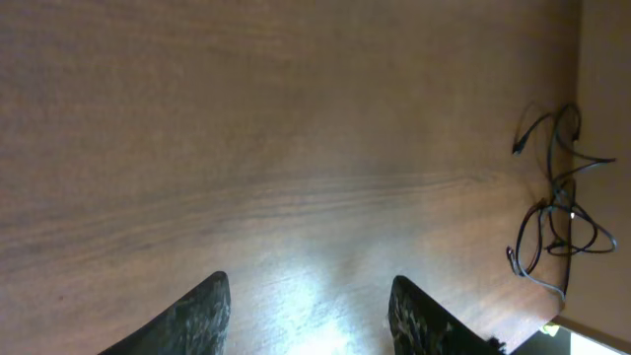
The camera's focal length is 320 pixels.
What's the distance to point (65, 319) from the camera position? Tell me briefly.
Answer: The distance from the camera to point (65, 319) is 24.1 centimetres.
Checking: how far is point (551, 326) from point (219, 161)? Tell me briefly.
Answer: Straight-line distance, point (551, 326) to point (219, 161): 95.9 centimetres.
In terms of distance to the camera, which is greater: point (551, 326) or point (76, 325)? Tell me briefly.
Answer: Of point (551, 326) and point (76, 325), the one with the larger depth is point (551, 326).
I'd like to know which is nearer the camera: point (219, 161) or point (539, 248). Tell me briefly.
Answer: Of point (539, 248) and point (219, 161), the one nearer the lens is point (219, 161).
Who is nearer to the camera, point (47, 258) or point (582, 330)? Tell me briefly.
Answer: Between point (47, 258) and point (582, 330), the lens is nearest to point (47, 258).
